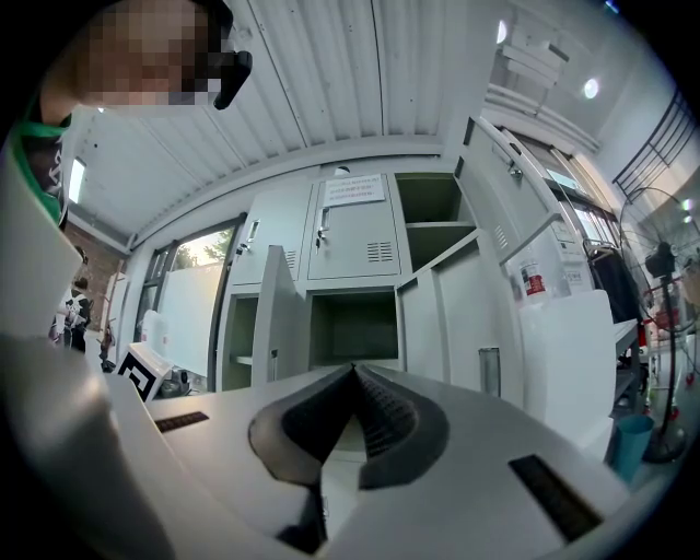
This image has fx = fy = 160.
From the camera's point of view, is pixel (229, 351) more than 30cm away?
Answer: yes
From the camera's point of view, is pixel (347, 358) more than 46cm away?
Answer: yes
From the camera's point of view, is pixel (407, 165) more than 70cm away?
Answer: yes
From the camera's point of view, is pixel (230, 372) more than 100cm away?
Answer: no
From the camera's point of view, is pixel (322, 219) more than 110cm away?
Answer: no
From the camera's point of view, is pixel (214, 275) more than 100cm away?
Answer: yes
